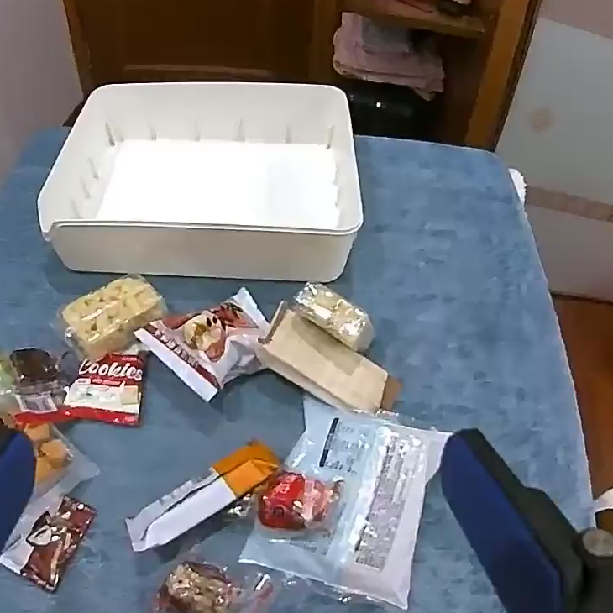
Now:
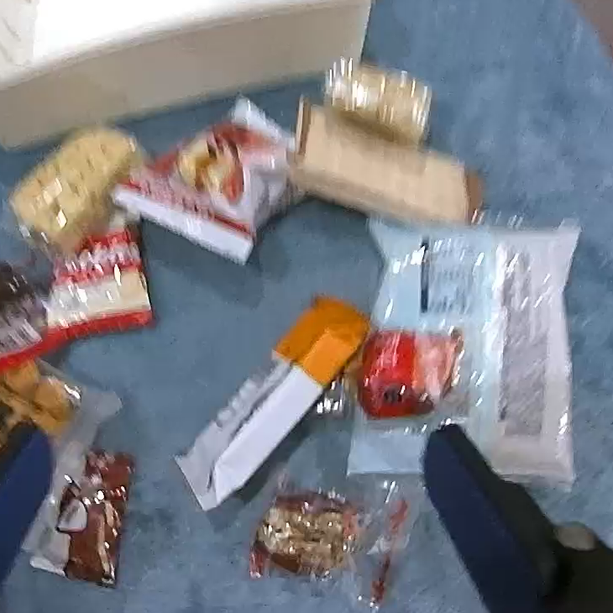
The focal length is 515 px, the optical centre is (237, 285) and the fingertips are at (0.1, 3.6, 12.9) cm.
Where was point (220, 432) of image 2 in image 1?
[160, 506]
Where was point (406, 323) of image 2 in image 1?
[306, 470]
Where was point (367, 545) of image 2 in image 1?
[237, 610]
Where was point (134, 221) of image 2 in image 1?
[145, 352]
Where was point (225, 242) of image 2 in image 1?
[200, 386]
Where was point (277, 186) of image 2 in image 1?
[247, 357]
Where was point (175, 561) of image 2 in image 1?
[102, 588]
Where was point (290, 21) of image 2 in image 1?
[289, 240]
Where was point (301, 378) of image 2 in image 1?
[223, 486]
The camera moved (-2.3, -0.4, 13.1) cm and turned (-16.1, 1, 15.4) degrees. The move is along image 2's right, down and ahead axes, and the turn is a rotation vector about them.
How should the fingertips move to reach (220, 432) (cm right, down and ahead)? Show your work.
In image 1: (160, 506)
Lens distortion: too large to triangulate
Depth by eye ≈ 25.5 cm
Right of the camera ≈ -0.8 cm
Down from the camera ≈ 7.5 cm
From the fingertips = (right, down, depth) - fingertips = (-0.8, 7.5, 25.5) - (0.1, 3.6, 12.9) = (-0.9, 3.9, 12.6) cm
Would closing now pinch that exact spot? no
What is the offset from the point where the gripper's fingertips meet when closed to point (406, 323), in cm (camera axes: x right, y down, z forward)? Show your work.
In image 1: (306, 470)
Lens distortion: small
Corrected for the turn = (306, 470) rotated by (16.1, -1, -15.4) degrees = (319, 297)
Disparity in x = 319 - 406 = -87 px
Pixels from centre = 319 - 237 = 82 px
Depth = (focal length × move right - pixels from centre × move ahead) / disparity = (515 × (-2.3) - 82 × 13.1) / (-87) = (-1184.5 - 1074.2) / (-87) = -2258.7 / (-87) = 26.0 cm
Right of the camera ≈ 8.9 cm
Down from the camera ≈ 2.0 cm
From the fingertips = (right, down, depth) - fingertips = (8.9, 2.0, 26.0) - (0.1, 3.6, 12.9) = (8.8, -1.6, 13.1) cm
Would closing now pinch that exact spot? no
